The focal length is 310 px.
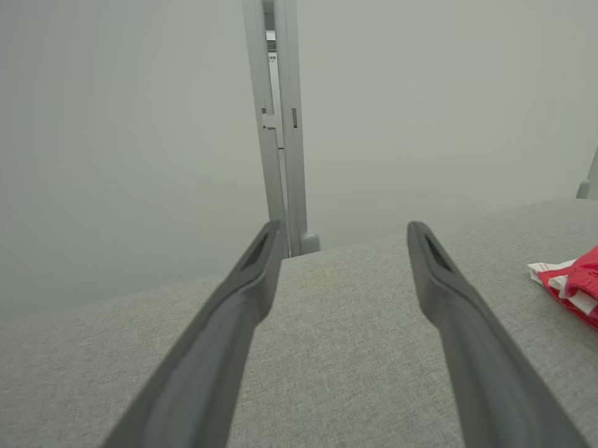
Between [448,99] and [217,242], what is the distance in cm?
56.8

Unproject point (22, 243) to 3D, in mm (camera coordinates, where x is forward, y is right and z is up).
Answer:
(542, -457, -32)

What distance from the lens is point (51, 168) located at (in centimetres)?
50.6

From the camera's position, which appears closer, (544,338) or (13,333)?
(544,338)

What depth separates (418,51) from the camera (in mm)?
549

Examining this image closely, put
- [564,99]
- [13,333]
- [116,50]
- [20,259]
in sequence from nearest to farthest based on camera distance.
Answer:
[13,333] < [116,50] < [20,259] < [564,99]

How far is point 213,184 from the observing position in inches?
22.74

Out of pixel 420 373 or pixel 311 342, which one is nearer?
pixel 420 373

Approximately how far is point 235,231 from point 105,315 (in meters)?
0.339

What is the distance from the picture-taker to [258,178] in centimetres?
59.4

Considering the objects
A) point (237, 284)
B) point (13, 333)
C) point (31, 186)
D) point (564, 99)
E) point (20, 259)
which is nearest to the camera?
point (237, 284)

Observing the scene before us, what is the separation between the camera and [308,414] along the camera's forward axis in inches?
7.32

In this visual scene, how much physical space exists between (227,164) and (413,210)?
0.435m

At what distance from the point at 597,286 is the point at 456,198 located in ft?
1.842

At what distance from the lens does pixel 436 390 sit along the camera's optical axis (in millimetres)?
188

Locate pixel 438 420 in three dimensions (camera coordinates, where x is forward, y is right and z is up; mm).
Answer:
(172, 82, -117)

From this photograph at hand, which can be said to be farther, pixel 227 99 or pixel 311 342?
pixel 227 99

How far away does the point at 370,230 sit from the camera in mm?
700

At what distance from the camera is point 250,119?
1.788ft

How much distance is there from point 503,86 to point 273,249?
0.780 m

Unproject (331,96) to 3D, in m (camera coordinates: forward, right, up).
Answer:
(0.550, 0.060, 0.236)

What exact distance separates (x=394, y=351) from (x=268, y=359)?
0.302 feet

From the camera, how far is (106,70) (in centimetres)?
46.7
